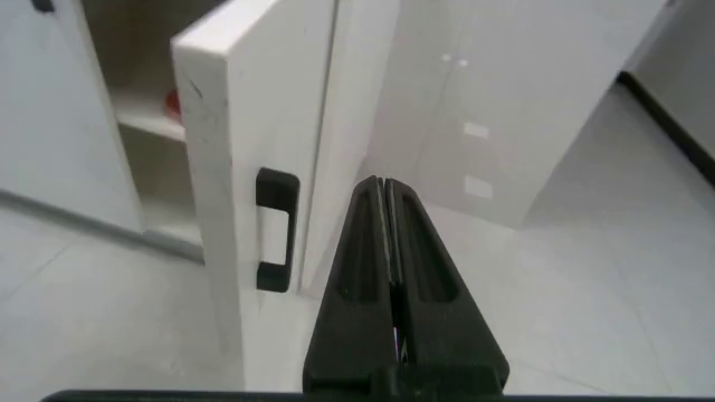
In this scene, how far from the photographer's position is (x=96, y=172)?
28.55 inches

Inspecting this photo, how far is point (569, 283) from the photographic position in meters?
1.253

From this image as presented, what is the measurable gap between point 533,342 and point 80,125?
119.5cm

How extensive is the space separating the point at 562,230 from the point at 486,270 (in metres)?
0.481

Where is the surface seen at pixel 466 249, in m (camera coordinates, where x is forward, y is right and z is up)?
(1.256, 0.374, -0.161)

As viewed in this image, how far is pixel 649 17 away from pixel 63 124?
51.27 inches

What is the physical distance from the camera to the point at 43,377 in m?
0.717

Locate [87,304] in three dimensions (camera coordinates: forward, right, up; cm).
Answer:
(84.7, -62.4, -23.6)

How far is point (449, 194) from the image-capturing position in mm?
1329

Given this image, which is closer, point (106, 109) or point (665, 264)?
point (106, 109)

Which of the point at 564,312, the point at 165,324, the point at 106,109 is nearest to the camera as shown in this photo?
the point at 106,109

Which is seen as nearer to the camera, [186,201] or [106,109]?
[106,109]

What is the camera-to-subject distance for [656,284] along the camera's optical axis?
4.370 ft

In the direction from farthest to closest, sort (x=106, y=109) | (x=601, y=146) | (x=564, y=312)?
(x=601, y=146) → (x=564, y=312) → (x=106, y=109)

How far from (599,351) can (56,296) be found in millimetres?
1430

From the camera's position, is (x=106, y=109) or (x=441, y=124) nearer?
(x=106, y=109)

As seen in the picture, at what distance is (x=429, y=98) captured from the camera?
1131 mm

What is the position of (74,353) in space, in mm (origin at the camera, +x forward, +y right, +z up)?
(762, -589, -314)

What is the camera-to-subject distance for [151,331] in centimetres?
82.7

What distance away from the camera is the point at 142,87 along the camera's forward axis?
0.768 m

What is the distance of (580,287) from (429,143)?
2.334 ft

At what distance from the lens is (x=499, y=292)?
1.160 m

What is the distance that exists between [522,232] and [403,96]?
0.716 meters
